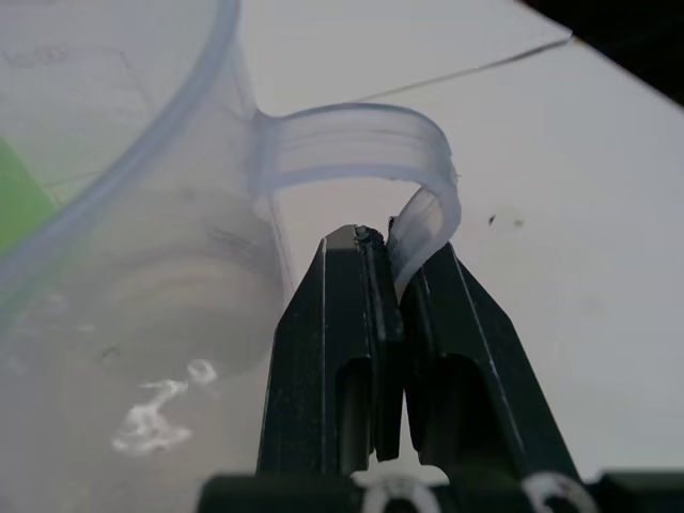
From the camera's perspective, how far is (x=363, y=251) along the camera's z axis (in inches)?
2.86

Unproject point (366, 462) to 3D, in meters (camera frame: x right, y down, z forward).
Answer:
(0.004, 0.033, 0.066)

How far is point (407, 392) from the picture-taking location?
0.214 ft

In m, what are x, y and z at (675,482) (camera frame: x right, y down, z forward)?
(0.041, 0.028, 0.051)

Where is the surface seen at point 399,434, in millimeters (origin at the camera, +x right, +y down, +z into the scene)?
(10, 29, 67)

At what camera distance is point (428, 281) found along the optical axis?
0.066 metres

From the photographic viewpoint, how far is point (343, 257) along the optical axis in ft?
0.232

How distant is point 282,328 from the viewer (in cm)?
6.3

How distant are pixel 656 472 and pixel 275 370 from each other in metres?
0.051

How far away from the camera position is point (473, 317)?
62 mm

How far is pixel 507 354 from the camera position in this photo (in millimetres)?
61

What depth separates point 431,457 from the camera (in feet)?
0.217

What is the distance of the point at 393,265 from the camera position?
0.071m
